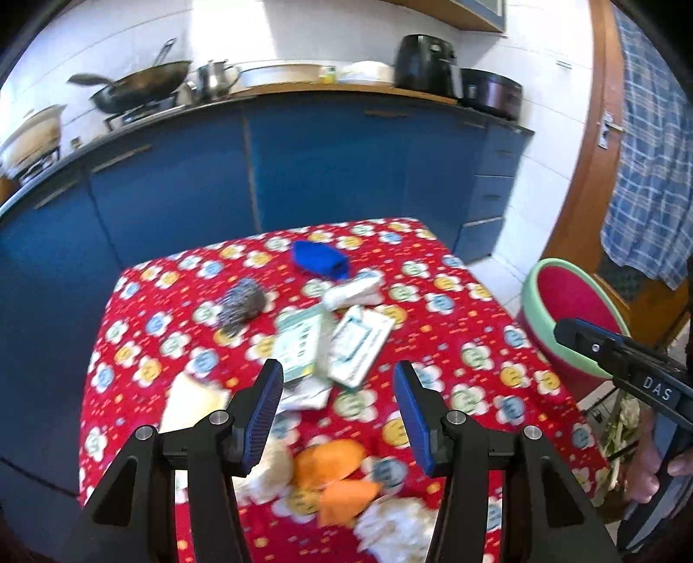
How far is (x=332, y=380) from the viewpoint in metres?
0.236

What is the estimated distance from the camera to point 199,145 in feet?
1.448

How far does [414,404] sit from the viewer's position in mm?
86

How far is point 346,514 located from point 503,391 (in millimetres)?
201

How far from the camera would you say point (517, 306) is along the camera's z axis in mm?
1110

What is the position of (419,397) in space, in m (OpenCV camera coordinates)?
(0.028, 0.036, 0.088)

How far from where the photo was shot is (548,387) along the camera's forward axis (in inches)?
9.04

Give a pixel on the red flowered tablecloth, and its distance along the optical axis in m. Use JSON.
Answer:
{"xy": [455, 312], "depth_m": 0.317}

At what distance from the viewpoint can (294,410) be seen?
0.226 meters

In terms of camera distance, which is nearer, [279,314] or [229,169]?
[279,314]

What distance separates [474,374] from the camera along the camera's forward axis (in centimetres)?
25.2

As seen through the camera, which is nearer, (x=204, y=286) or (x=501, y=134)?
(x=204, y=286)

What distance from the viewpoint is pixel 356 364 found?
0.791 ft

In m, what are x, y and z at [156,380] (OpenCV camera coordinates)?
(-0.202, 0.092, 0.233)

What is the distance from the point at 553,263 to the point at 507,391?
0.289 metres

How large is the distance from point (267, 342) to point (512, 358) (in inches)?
11.20

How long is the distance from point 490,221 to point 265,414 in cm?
139.2

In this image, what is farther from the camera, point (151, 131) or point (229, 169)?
point (229, 169)
